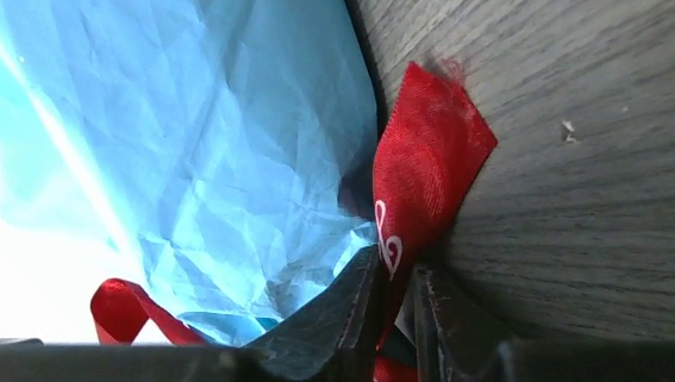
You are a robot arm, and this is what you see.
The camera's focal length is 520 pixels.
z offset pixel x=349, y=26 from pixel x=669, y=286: 6.6 centimeters
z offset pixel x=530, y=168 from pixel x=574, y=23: 2.1 centimeters
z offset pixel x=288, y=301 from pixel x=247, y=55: 3.9 centimeters
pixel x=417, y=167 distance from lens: 11.4 centimeters
